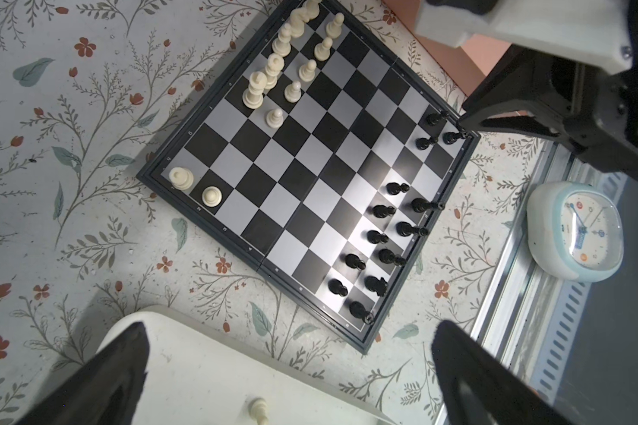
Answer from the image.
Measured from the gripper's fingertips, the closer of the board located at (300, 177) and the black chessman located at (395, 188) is the board.
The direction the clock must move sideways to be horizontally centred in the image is left.
